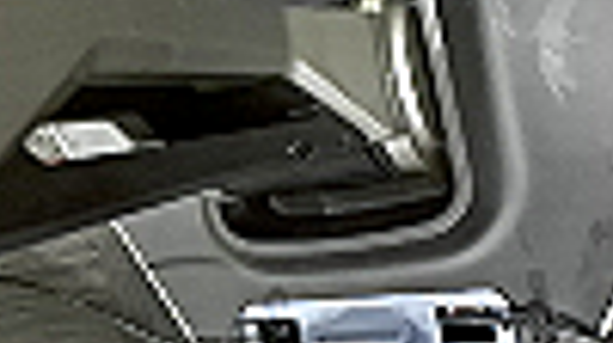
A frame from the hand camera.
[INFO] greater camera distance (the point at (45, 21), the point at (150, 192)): the point at (150, 192)
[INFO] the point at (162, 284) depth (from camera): 0.521 metres
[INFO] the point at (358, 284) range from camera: 0.430 metres
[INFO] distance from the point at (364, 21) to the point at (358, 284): 0.220 metres
